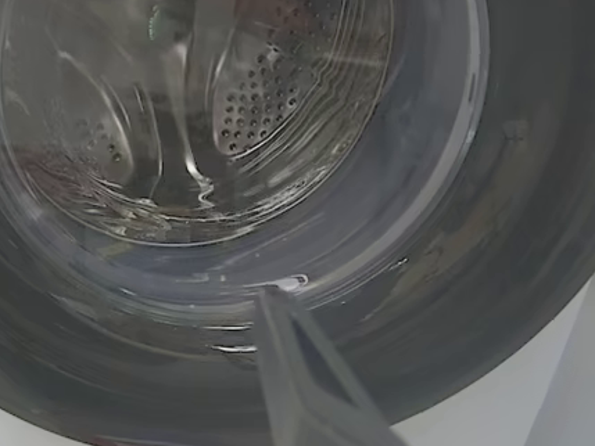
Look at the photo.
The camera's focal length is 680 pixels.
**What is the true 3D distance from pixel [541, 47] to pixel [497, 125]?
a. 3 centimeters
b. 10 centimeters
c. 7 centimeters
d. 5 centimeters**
d. 5 centimeters

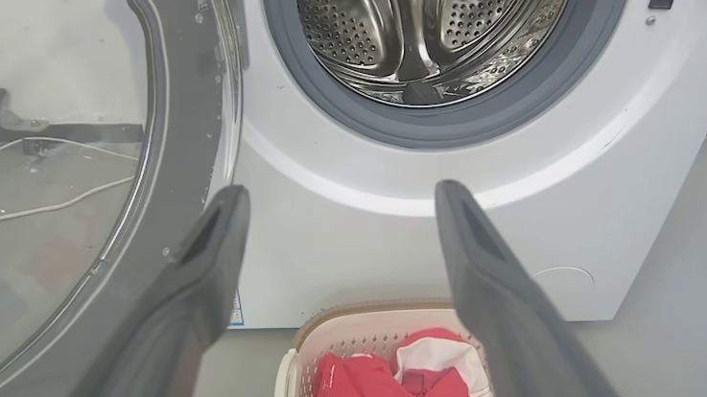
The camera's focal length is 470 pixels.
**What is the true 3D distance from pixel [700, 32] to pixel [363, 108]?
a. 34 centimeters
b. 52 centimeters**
a. 34 centimeters

